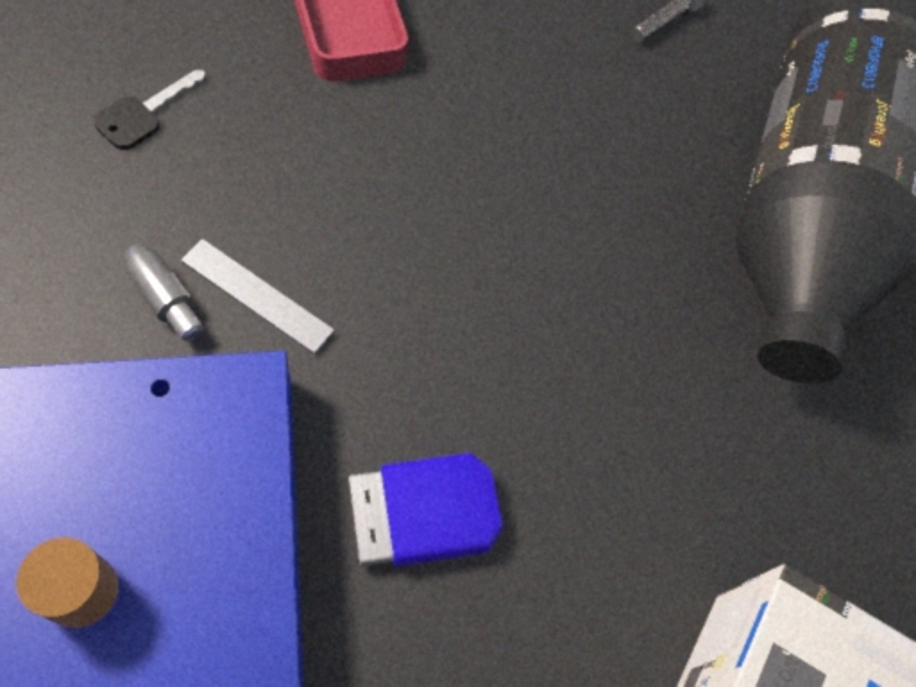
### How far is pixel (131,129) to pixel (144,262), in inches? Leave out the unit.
3

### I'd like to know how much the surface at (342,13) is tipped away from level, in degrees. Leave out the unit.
0

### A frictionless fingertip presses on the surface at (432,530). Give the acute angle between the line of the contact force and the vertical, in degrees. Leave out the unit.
0

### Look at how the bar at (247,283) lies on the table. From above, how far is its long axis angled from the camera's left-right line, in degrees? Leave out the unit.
35

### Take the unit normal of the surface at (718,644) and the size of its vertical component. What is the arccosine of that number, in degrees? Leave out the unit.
90

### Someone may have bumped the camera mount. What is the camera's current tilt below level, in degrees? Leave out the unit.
64

